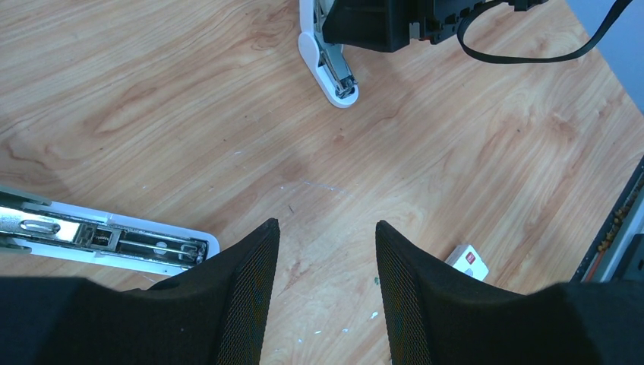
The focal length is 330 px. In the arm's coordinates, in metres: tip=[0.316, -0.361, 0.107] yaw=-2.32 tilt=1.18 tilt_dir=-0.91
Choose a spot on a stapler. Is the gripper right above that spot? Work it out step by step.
Stapler: at (50, 228)
Going straight down, the gripper lands at: (280, 244)
Gap right in the picture ≈ -0.123 m
Gap up in the picture ≈ -0.003 m
Picture right, in the arm's axes = (cos(yaw), sin(yaw)) = (cos(-2.32), sin(-2.32)) = (-0.681, -0.732)
Picture up, in the arm's axes = (-sin(yaw), cos(yaw)) = (0.732, -0.681)
Move = gap right * picture right + gap up * picture up = -0.123 * (-0.681, -0.732) + (-0.003) * (0.732, -0.681) = (0.082, 0.092) m
Target = tip + move = (0.316, -0.361) + (0.082, 0.092) = (0.398, -0.269) m
Distance to move = sqrt(0.082^2 + 0.092^2) = 0.123 m
Lined up (within 0.02 m)? 0.123 >= 0.02, so no
